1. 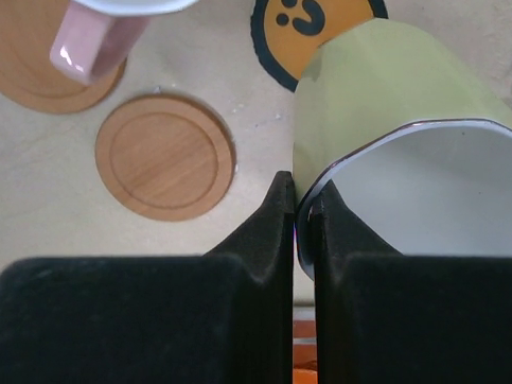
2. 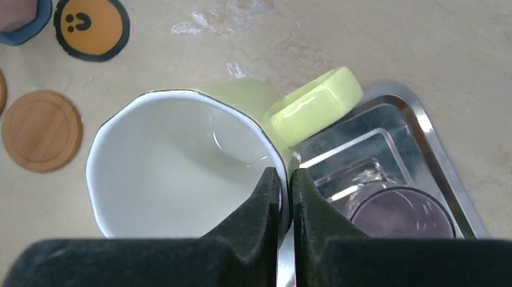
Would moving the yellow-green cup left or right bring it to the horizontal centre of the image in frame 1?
left
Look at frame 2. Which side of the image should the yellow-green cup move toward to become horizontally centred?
right
